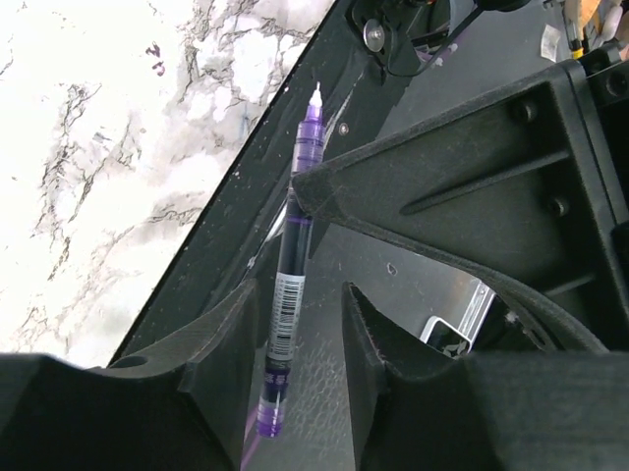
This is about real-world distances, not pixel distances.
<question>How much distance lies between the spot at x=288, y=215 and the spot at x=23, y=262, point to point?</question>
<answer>20.8 centimeters</answer>
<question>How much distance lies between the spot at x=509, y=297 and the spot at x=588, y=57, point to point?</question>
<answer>7.7 centimeters</answer>
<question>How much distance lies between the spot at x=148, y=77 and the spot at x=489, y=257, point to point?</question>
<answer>25.2 centimeters</answer>
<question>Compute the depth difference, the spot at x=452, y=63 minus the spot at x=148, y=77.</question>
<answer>22.4 centimeters</answer>
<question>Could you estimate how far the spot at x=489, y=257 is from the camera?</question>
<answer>12.2 centimeters</answer>
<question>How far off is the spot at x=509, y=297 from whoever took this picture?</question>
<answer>13.5 centimeters</answer>
